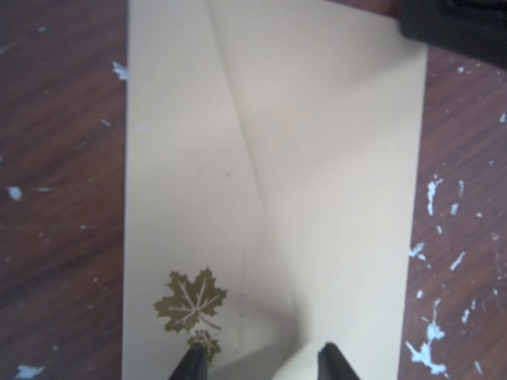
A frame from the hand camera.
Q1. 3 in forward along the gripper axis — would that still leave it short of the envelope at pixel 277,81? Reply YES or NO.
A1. NO.

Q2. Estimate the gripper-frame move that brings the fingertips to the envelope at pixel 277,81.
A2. 0.2 in to the right, 3.0 in up and 1.5 in forward.

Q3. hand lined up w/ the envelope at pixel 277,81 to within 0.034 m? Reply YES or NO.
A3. NO.

